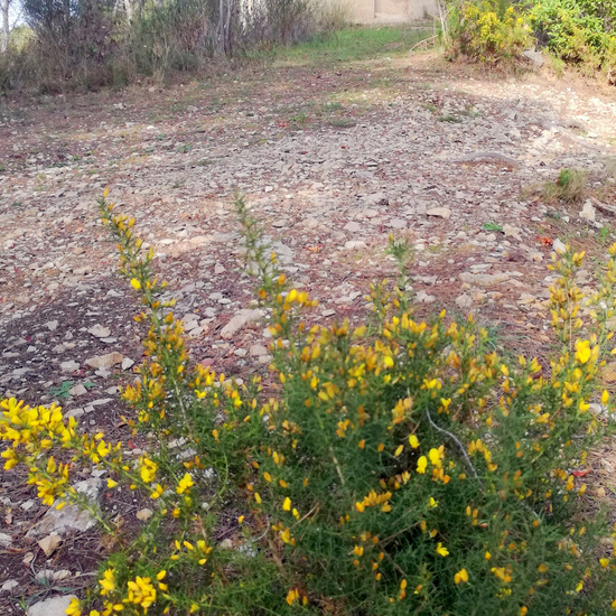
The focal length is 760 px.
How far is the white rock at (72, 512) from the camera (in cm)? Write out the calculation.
Endpoints: (39, 535), (100, 477)
Actual size ≈ 19.7 cm
Size in the image = √((100 − 39)² + (535 − 477)²) = 84 px
Distance = focal length × actual size ÷ size in the image = 760 × 19.7 ÷ 84 = 178.2 cm
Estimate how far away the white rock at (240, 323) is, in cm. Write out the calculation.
Endpoints: (220, 334), (266, 312)
Actual size ≈ 17.2 cm
Size in the image = √((266 − 220)² + (334 − 312)²) = 51 px
Distance = focal length × actual size ÷ size in the image = 760 × 17.2 ÷ 51 = 256.3 cm
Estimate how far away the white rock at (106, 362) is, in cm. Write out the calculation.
Endpoints: (86, 367), (124, 358)
Actual size ≈ 12.4 cm
Size in the image = √((124 − 86)² + (367 − 358)²) = 39 px
Distance = focal length × actual size ÷ size in the image = 760 × 12.4 ÷ 39 = 241.6 cm
